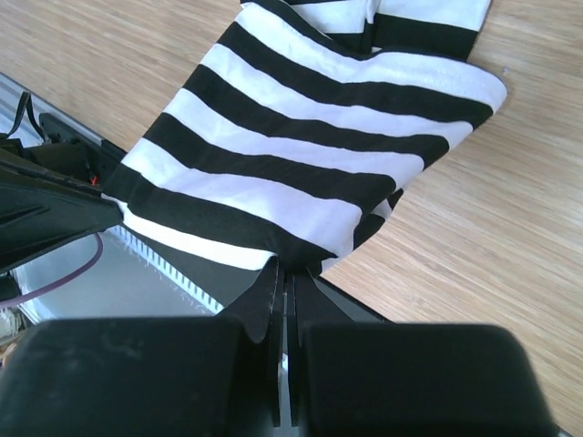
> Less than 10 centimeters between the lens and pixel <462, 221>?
no
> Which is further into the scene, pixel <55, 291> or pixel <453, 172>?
pixel <55, 291>
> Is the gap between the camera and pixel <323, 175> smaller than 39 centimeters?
yes
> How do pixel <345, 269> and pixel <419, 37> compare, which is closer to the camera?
pixel <419, 37>
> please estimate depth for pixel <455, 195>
approx. 23.1 centimeters
